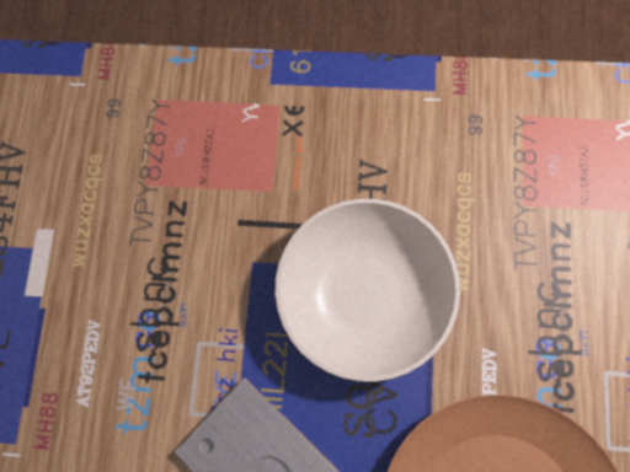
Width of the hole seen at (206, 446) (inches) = 0.4
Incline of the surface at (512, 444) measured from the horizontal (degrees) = 1
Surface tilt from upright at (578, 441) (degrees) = 58
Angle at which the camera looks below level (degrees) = 76
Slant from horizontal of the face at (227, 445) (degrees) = 0
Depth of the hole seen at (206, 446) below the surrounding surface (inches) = 0.2
